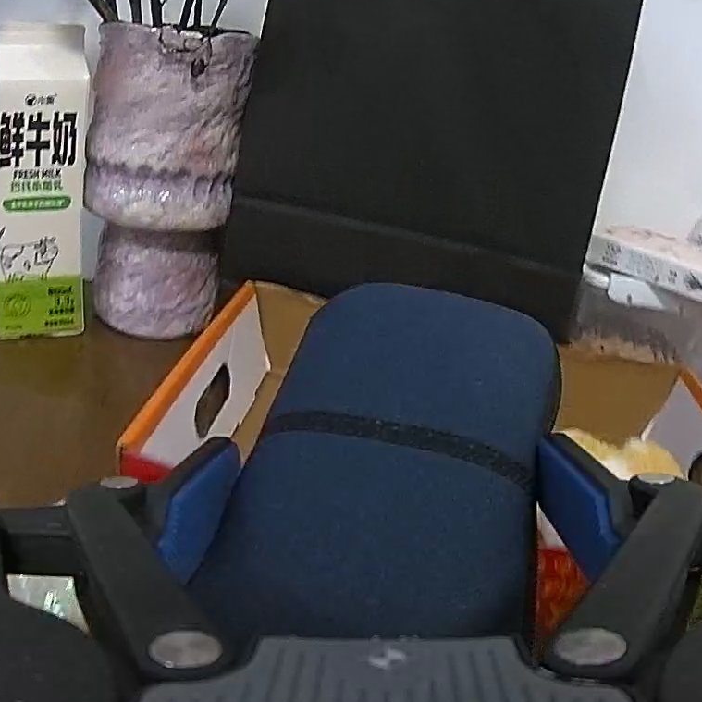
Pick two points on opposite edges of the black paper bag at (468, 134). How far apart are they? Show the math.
Physical span ≈ 24.7 cm
Opposite edges: (249, 96), (607, 159)
Span in the image = √((607 - 249)² + (159 - 96)²) = 364 px
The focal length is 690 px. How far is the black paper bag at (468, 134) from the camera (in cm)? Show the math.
Depth = focal length × physical span / span in the image = 690 × 24.7 / 364 = 46.8 cm
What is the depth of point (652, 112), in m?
0.540
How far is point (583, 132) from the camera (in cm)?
43.6
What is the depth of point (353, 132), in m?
0.462
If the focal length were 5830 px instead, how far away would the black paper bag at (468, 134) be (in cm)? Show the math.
Depth = focal length × physical span / span in the image = 5830 × 24.7 / 364 = 395.6 cm
